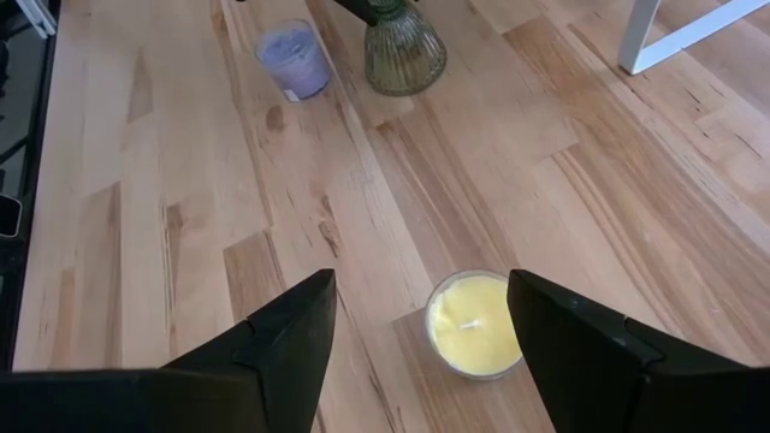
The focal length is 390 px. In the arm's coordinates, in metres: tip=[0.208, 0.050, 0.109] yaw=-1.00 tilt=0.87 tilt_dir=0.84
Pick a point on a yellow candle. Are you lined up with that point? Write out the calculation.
Yellow candle: at (469, 324)
Going straight down, the gripper lands at: (472, 338)
Offset right in the picture: about -0.001 m
Offset up in the picture: about 0.006 m
Picture right, in the arm's axes = (cos(yaw), sin(yaw)) = (cos(-1.00), sin(-1.00)) = (0.540, -0.841)
Picture up, in the arm's axes = (-sin(yaw), cos(yaw)) = (0.841, 0.540)
Move = offset right * picture right + offset up * picture up = -0.001 * (0.540, -0.841) + 0.006 * (0.841, 0.540) = (0.005, 0.004) m
Goal = tip + move = (0.208, 0.050) + (0.005, 0.004) = (0.213, 0.054) m
Length of the move = sqrt(0.005^2 + 0.004^2) = 0.006 m
Lined up (within 0.02 m)? 0.006 < 0.02, so yes
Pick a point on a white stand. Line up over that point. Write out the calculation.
White stand: at (640, 55)
Going straight down, the gripper lands at: (472, 338)
Offset right in the picture: about 0.129 m
Offset up in the picture: about 0.188 m
Picture right, in the arm's axes = (cos(yaw), sin(yaw)) = (cos(-1.00), sin(-1.00)) = (0.540, -0.841)
Picture up, in the arm's axes = (-sin(yaw), cos(yaw)) = (0.841, 0.540)
Move = offset right * picture right + offset up * picture up = 0.129 * (0.540, -0.841) + 0.188 * (0.841, 0.540) = (0.228, -0.007) m
Goal = tip + move = (0.208, 0.050) + (0.228, -0.007) = (0.436, 0.043) m
Length of the move = sqrt(0.228^2 + (-0.007)^2) = 0.228 m
Lined up already (within 0.02 m)? 0.228 >= 0.02, so no
